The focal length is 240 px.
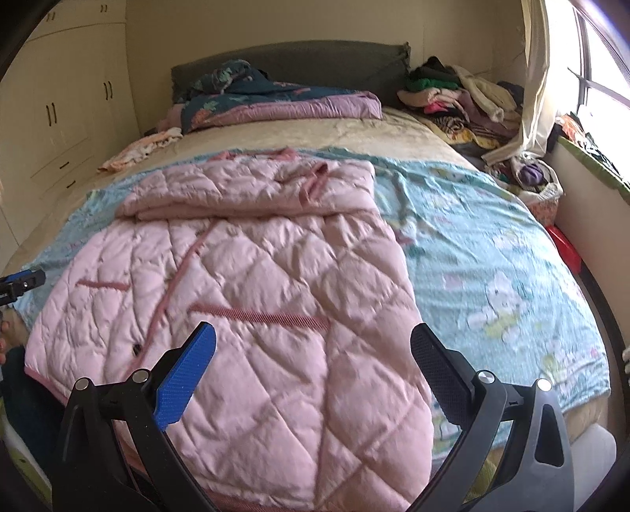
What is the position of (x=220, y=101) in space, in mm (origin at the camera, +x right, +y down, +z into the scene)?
(-555, -937, 1138)

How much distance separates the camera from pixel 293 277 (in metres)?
0.246

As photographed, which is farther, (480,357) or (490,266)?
(490,266)

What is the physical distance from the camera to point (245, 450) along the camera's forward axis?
12.4 cm

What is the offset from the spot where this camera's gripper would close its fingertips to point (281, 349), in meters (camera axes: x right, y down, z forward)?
(-0.027, 0.038, 0.057)

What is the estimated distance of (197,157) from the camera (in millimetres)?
658

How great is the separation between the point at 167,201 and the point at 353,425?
15.63 inches

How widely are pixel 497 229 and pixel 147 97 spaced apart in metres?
3.105

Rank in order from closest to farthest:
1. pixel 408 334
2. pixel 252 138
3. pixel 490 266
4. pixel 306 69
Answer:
pixel 408 334
pixel 490 266
pixel 252 138
pixel 306 69

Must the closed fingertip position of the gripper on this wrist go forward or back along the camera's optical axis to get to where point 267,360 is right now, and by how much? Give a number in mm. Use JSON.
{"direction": "forward", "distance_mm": 50}

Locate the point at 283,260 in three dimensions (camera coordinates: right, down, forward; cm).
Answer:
(-3.3, 0.2, 26.5)

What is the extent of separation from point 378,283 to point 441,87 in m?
1.702

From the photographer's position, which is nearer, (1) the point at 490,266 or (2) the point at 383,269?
(2) the point at 383,269

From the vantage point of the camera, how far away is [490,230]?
354 mm

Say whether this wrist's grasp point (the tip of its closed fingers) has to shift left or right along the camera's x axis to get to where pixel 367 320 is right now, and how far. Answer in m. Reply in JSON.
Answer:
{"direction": "right", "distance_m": 0.046}

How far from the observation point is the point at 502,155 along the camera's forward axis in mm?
1089

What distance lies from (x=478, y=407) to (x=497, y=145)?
6.118 ft

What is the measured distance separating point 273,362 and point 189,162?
0.717 m

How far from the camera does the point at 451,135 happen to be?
1232 millimetres

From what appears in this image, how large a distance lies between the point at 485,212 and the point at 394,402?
43.5cm

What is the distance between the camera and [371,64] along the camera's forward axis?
1443 mm

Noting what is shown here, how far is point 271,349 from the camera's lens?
0.186m

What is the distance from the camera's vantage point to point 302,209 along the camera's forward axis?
33.6 cm

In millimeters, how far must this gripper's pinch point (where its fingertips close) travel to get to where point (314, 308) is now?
89

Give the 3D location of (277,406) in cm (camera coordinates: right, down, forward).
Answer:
(-2.7, 10.8, 15.1)

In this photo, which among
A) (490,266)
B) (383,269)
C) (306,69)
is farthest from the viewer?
(306,69)

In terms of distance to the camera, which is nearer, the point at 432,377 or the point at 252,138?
the point at 432,377
